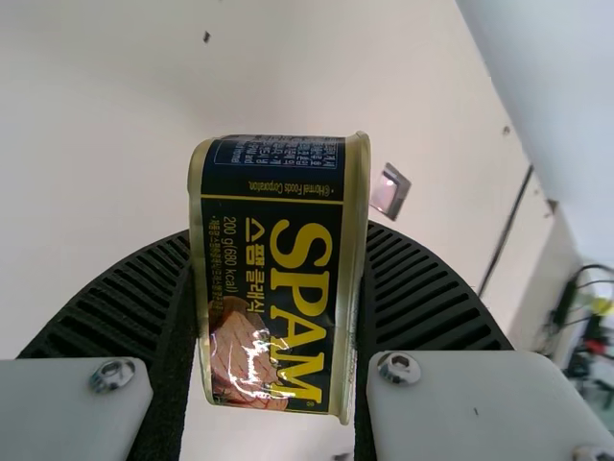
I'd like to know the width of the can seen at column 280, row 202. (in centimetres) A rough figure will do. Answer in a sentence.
For the can seen at column 280, row 202, the width is 5 cm.
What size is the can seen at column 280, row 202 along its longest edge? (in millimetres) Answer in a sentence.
The span of the can seen at column 280, row 202 along its longest direction is 83 mm.
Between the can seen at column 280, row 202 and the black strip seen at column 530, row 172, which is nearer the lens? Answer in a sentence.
Between the black strip seen at column 530, row 172 and the can seen at column 280, row 202, the one closer to the camera is the can.
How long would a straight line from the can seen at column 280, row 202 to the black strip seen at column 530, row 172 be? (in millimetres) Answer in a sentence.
As the crow flies, the can seen at column 280, row 202 to the black strip seen at column 530, row 172 is 771 mm.
